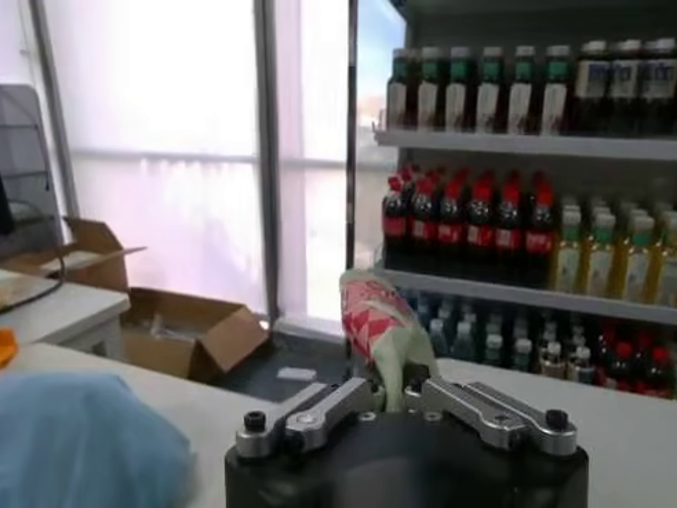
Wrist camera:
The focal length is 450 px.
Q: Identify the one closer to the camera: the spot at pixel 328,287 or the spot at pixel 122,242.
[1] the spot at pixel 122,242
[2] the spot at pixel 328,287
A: 2
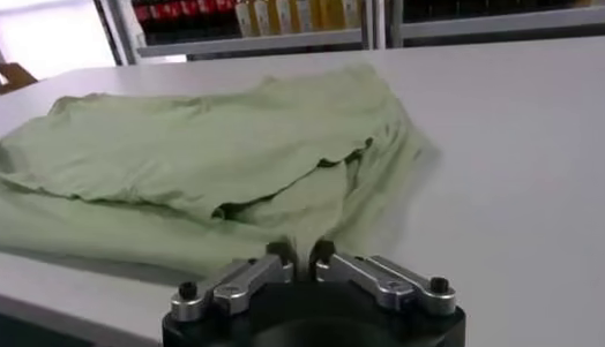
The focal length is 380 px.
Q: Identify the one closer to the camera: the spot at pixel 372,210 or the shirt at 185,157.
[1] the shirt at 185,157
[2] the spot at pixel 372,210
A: 2
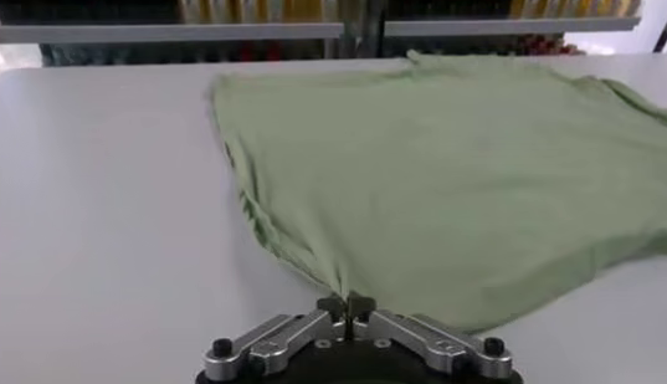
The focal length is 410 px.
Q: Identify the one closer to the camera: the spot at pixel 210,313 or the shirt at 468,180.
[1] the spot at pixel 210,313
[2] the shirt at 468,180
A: 1
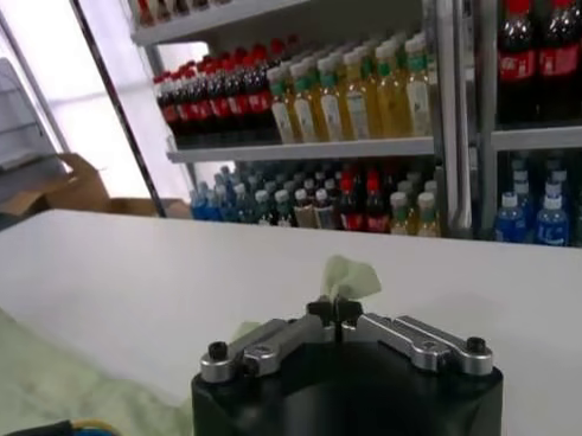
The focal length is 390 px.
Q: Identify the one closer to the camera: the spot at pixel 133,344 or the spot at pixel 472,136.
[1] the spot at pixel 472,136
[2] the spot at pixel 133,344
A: 2
